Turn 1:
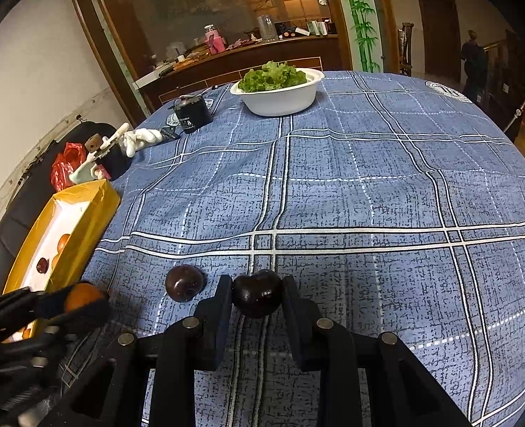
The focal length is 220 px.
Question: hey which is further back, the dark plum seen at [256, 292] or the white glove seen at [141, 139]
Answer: The white glove.

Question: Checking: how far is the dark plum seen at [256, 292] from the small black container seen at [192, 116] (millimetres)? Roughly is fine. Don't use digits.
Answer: Three hundred twenty-seven millimetres.

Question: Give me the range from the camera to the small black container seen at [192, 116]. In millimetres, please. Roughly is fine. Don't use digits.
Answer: Three hundred thirty-one millimetres.

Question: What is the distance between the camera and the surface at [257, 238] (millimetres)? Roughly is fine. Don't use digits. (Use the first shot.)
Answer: One hundred sixty-one millimetres.

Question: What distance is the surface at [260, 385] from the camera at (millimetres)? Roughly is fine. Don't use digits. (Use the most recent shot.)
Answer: Ninety-four millimetres.

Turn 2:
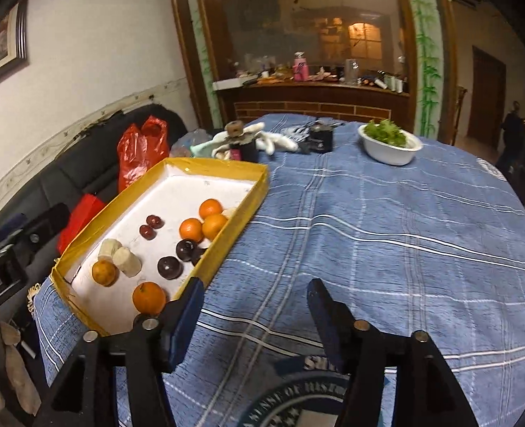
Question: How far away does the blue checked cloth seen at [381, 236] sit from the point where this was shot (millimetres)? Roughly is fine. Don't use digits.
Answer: Two hundred forty-three millimetres.

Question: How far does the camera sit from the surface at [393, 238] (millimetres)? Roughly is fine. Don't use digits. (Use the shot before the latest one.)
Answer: One hundred thirty-five millimetres.

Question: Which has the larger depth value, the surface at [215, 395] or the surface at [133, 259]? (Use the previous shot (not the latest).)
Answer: The surface at [133, 259].

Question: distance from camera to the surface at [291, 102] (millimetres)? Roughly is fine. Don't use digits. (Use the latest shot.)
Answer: One thousand one hundred fourteen millimetres.

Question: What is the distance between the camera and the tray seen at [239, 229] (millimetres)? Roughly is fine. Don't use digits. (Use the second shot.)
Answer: Two hundred sixty-four millimetres.

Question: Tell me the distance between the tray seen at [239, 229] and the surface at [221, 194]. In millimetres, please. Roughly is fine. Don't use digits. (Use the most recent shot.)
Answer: One hundred nine millimetres.

